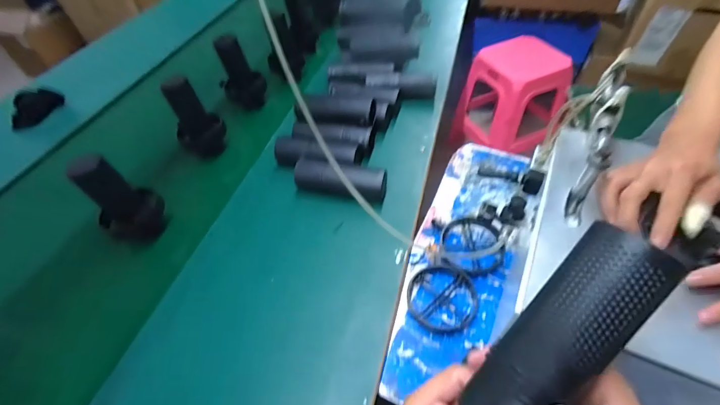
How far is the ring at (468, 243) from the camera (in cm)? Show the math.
Edge pixels: (441, 246), (505, 246)
Physical span ~ 10.4 cm
Apparent span = 505 - 441 = 64 px
Focal length ~ 340 px
Distance from the camera = focal length * physical span / apparent span = 340 * 10.4 / 64 = 55.2 cm
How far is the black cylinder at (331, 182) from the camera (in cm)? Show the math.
Edge pixels: (293, 174), (386, 187)
Physical span ~ 16.9 cm
Apparent span = sqrt((386 - 293)**2 + (187 - 174)**2) = 94 px
Distance from the camera = focal length * physical span / apparent span = 340 * 16.9 / 94 = 61.1 cm
